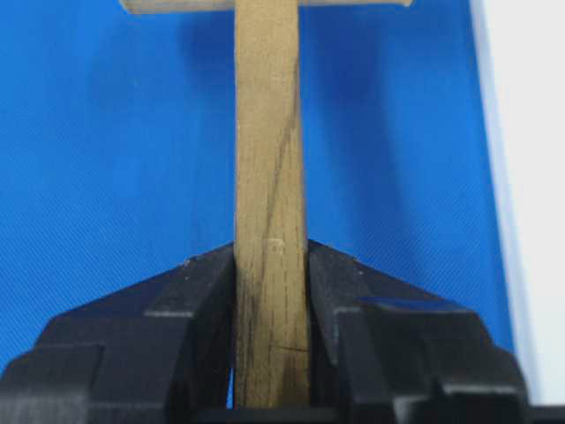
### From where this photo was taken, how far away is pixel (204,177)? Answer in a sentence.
Pixel (204,177) has a depth from the camera of 22.7 cm.

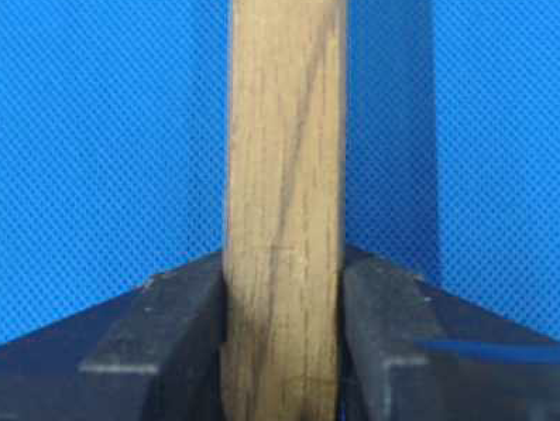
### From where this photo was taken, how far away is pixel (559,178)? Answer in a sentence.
Pixel (559,178) has a depth from the camera of 15.6 cm.

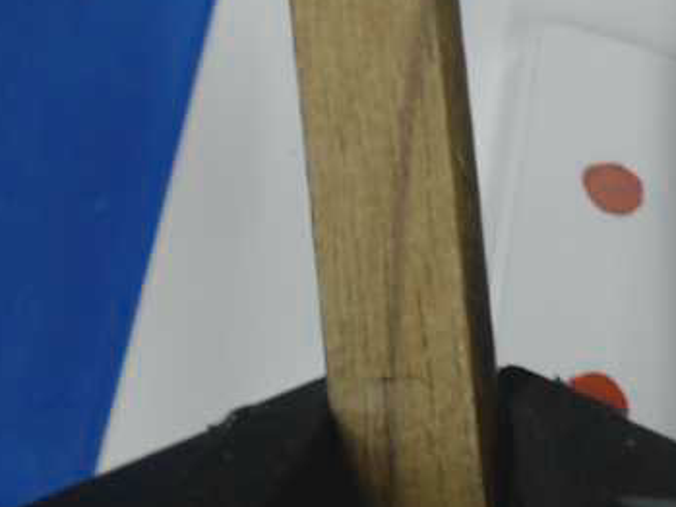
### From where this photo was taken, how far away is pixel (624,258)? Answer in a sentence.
Pixel (624,258) has a depth from the camera of 33.6 cm.

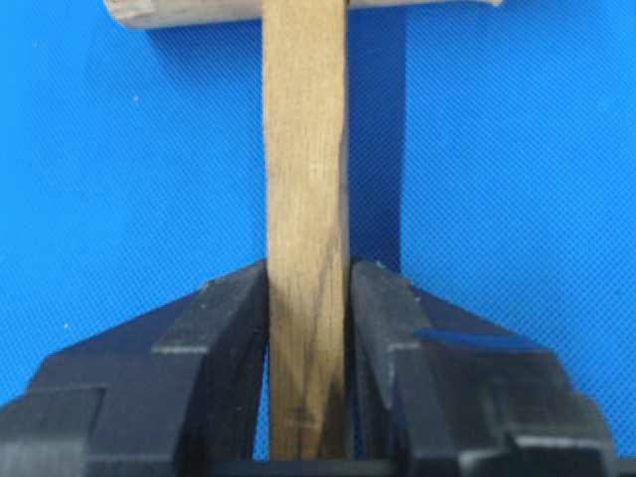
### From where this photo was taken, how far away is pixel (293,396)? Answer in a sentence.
Pixel (293,396) has a depth from the camera of 12.9 cm.

